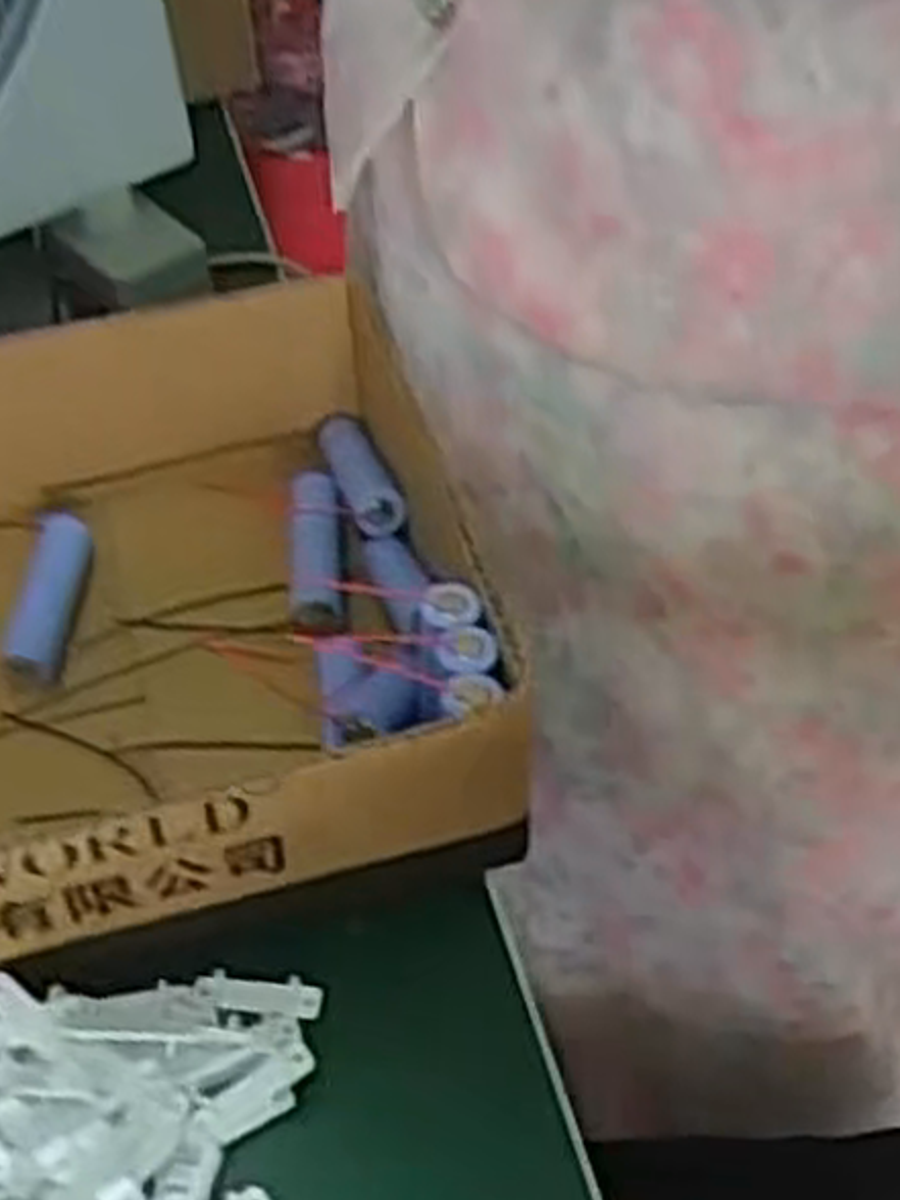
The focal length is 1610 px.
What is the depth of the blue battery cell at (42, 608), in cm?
55.1
